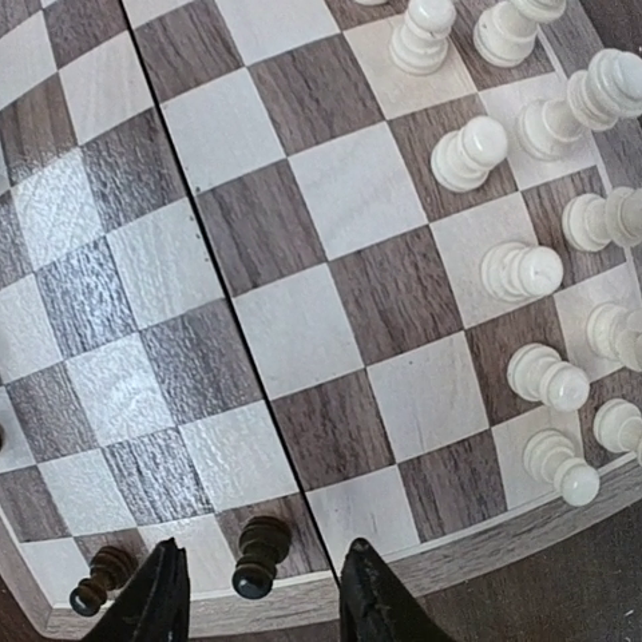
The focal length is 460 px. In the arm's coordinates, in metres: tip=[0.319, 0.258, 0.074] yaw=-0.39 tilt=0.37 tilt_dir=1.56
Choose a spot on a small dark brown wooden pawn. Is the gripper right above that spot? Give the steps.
Small dark brown wooden pawn: at (113, 565)
Where the gripper would land: (280, 491)
Offset right in the picture ~ -0.058 m
Offset up in the picture ~ -0.032 m
Picture right, in the arm's axes = (cos(yaw), sin(yaw)) = (cos(-0.39), sin(-0.39)) = (0.925, -0.380)
Picture up, in the arm's axes = (-sin(yaw), cos(yaw)) = (0.380, 0.925)
Move = offset right * picture right + offset up * picture up = -0.058 * (0.925, -0.380) + (-0.032) * (0.380, 0.925) = (-0.066, -0.008) m
New position = tip + move = (0.319, 0.258) + (-0.066, -0.008) = (0.253, 0.250) m
Distance to move = sqrt((-0.066)**2 + (-0.008)**2) = 0.066 m
Lined up (within 0.02 m)? 0.066 >= 0.02, so no
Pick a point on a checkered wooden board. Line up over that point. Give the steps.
Checkered wooden board: at (226, 327)
Where the gripper would land: (280, 491)
Offset right in the picture ~ -0.014 m
Offset up in the picture ~ 0.050 m
Picture right, in the arm's axes = (cos(yaw), sin(yaw)) = (cos(-0.39), sin(-0.39)) = (0.925, -0.380)
Picture up, in the arm's axes = (-sin(yaw), cos(yaw)) = (0.380, 0.925)
Move = offset right * picture right + offset up * picture up = -0.014 * (0.925, -0.380) + 0.050 * (0.380, 0.925) = (0.006, 0.052) m
New position = tip + move = (0.319, 0.258) + (0.006, 0.052) = (0.325, 0.310) m
Distance to move = sqrt(0.006**2 + 0.052**2) = 0.052 m
Already lined up (within 0.02 m)? 0.052 >= 0.02, so no
